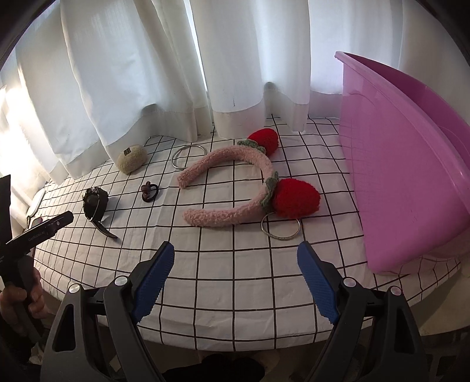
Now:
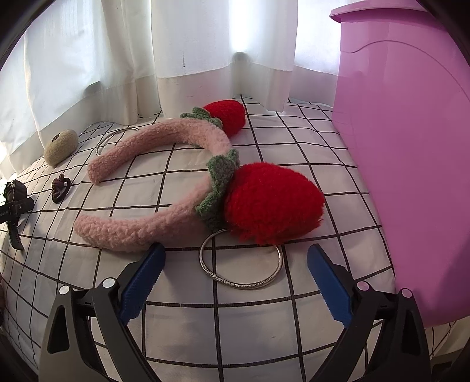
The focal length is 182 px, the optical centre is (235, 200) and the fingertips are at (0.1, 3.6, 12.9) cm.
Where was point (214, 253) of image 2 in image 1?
[267, 223]
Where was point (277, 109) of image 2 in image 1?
[299, 130]
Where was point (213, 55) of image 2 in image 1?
[253, 95]
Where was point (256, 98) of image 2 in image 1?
[283, 118]
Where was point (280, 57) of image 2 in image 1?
[300, 94]
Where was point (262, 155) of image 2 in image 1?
[289, 168]
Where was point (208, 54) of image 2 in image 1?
[250, 95]
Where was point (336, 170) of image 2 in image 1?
[335, 176]
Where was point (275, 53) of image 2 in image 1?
[295, 91]
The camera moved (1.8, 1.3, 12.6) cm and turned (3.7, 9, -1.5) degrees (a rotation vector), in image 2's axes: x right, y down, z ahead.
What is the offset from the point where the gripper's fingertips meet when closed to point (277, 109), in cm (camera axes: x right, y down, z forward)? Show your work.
Match in image 1: (299, 130)
Lens distortion: large, but it mostly cancels out here
With the camera's turn undone = (299, 130) rotated by (-3.7, -9, 1.5) degrees = (269, 147)
Shift in y = 147 - 109 = 38 px
Pixels from centre = 147 - 200 = -53 px
Depth = (focal length * move down - pixels from centre * move ahead) / shift = (182 * 1.3 - (-53) * 12.6) / 38 = (236.6 - (-667.8)) / 38 = 904.4 / 38 = 23.8 cm
Right of the camera ~ 6.1 cm
Down from the camera ~ -13.3 cm
From the fingertips = (right, down, depth) - fingertips = (6.1, -13.3, 23.8) - (0.1, 3.6, 12.9) = (6.0, -16.9, 10.9) cm
Between the fingers? no
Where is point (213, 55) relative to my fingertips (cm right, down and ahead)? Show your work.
Match in image 1: (253, 95)
Lens distortion: too large to triangulate
Estimated depth ~ 17.3 cm
Right of the camera ~ -2.8 cm
Down from the camera ~ -18.2 cm
From the fingertips = (right, down, depth) - fingertips = (-2.8, -18.2, 17.3) - (0.1, 3.6, 12.9) = (-2.9, -21.8, 4.4) cm
Between the fingers? no
